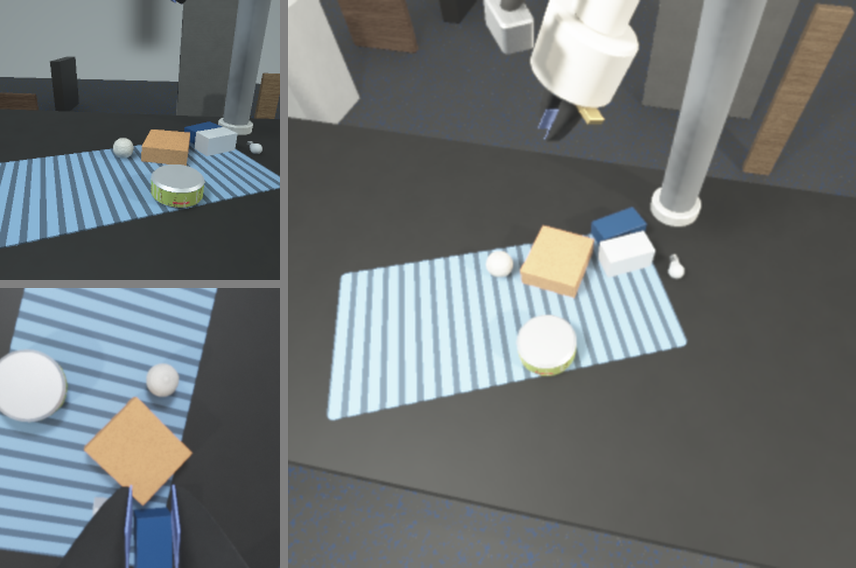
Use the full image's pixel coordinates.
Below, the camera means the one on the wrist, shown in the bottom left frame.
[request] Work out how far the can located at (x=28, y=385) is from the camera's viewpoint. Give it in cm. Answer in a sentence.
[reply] The distance from the camera to the can located at (x=28, y=385) is 34.9 cm.
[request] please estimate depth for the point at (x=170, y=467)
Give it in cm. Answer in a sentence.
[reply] The point at (x=170, y=467) lies at roughly 38.7 cm from the camera.
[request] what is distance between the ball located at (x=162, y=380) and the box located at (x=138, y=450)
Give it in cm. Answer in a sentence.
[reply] The box located at (x=138, y=450) lies at a distance from the ball located at (x=162, y=380) of about 9.2 cm.
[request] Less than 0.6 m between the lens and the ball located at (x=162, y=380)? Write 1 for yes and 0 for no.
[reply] 1
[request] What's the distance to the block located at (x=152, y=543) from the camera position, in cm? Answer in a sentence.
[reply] From where the picture was taken, the block located at (x=152, y=543) is about 39.6 cm away.
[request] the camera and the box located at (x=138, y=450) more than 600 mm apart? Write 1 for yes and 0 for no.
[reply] 0
